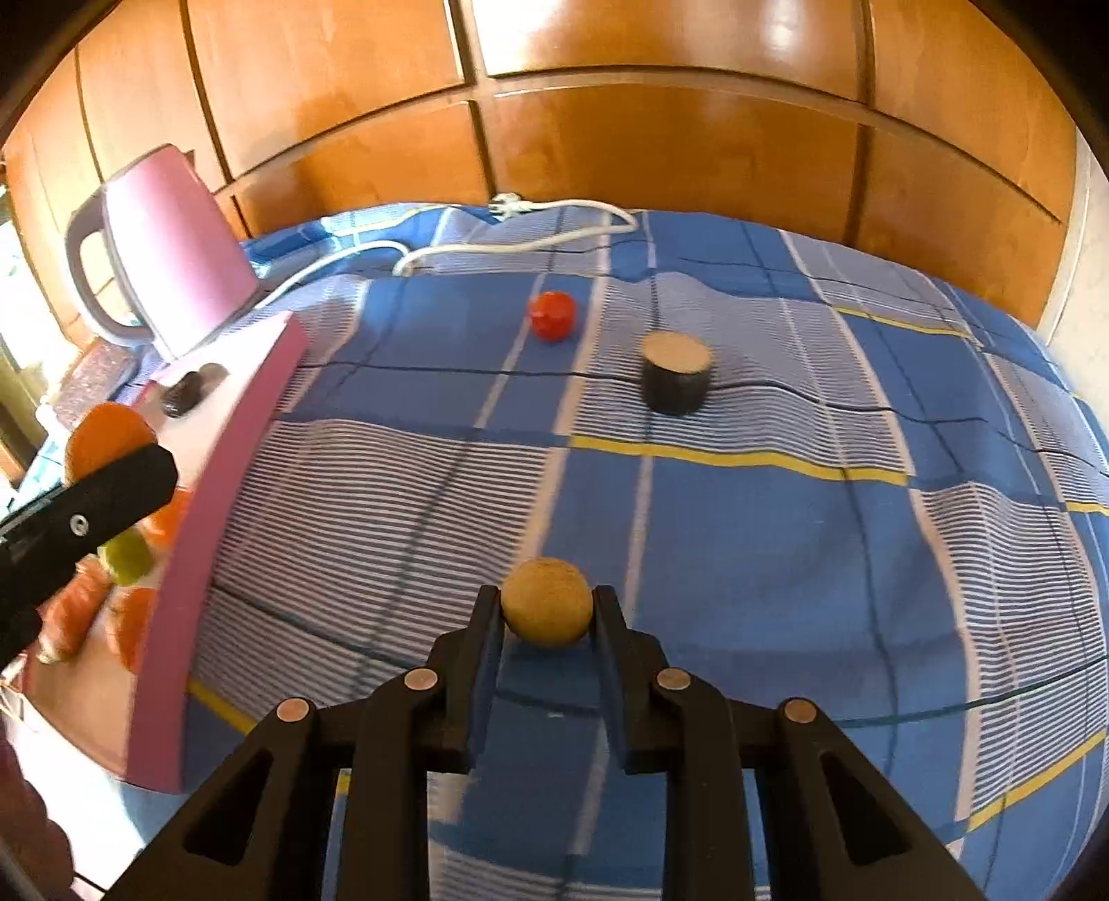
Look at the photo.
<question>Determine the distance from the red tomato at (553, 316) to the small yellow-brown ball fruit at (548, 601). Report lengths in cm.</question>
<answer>16.7</answer>
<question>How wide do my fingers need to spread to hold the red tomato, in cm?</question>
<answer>2.6</answer>
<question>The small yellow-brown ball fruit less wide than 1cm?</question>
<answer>no</answer>
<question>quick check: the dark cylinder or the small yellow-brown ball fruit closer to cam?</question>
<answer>small yellow-brown ball fruit</answer>
